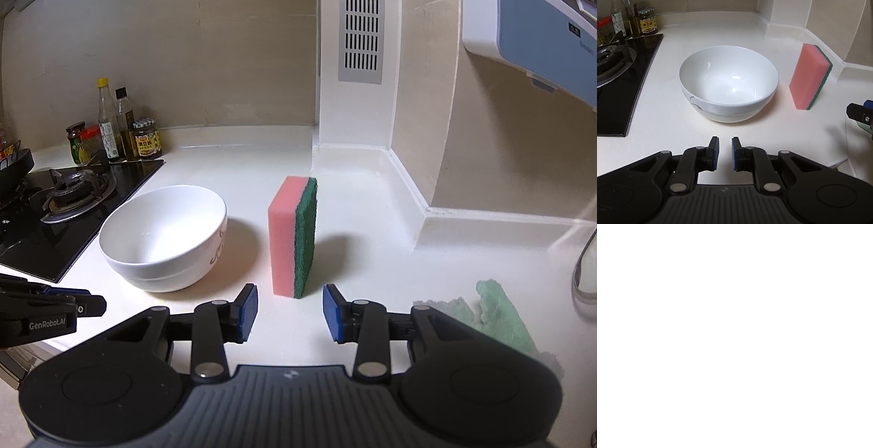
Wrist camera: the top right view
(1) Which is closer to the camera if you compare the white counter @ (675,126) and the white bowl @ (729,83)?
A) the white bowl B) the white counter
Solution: B)
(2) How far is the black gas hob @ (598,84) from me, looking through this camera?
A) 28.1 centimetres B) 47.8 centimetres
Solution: A)
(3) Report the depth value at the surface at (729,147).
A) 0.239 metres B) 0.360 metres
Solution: A)
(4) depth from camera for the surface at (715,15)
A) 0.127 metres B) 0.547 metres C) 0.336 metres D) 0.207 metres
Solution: B)
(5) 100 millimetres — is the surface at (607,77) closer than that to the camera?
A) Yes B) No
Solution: B)
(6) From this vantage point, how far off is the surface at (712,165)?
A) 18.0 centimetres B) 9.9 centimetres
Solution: B)
